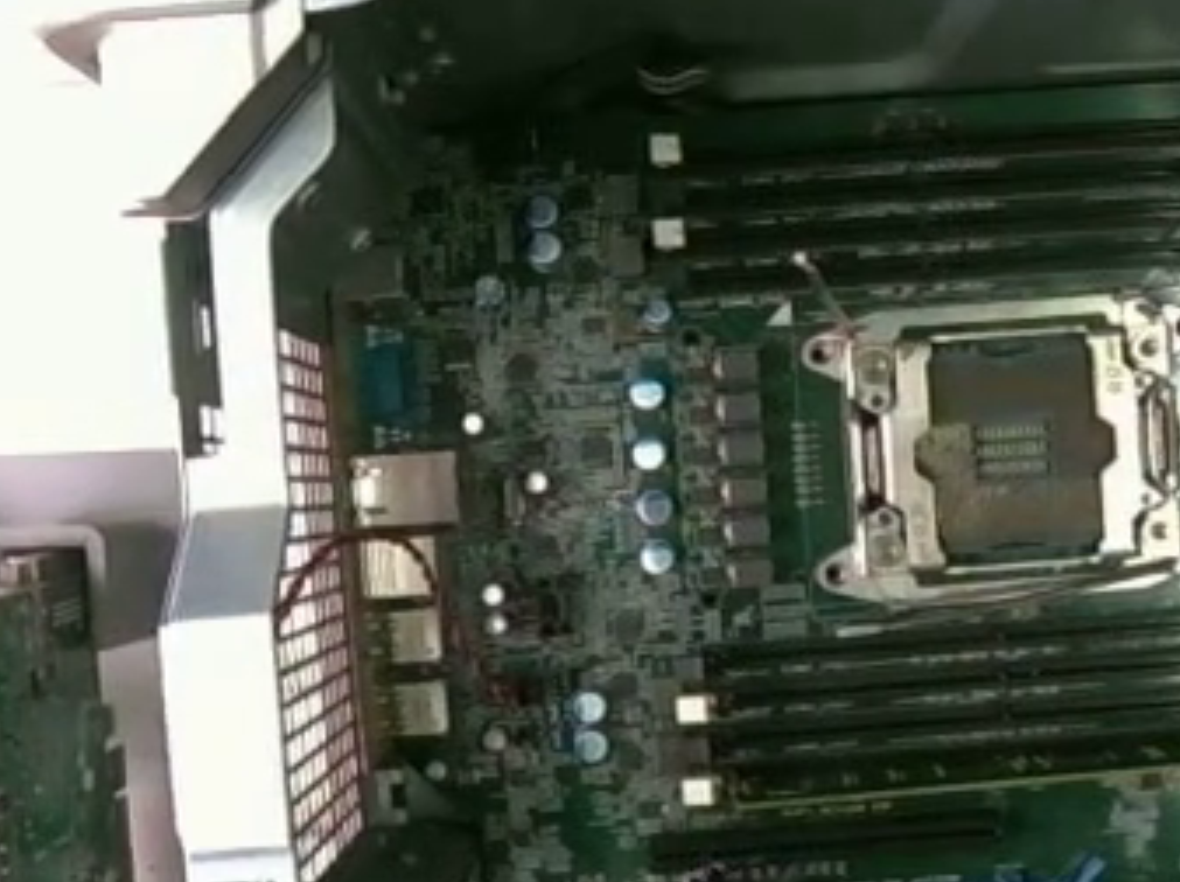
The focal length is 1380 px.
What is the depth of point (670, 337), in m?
0.35
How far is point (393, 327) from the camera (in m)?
0.34
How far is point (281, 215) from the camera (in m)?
0.22
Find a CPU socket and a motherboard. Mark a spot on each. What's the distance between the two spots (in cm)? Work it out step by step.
CPU socket: pixel (1013, 425), depth ≈ 34.7 cm
Motherboard: pixel (996, 512), depth ≈ 34.8 cm
Offset in the image plane ≈ 2.2 cm
Depth offset = 34.8 - 34.7 = 0.1 cm
Total distance = sqrt(offset in the image plane^2 + depth offset^2) = sqrt(2.2^2 + 0.1^2) = 2.2 cm
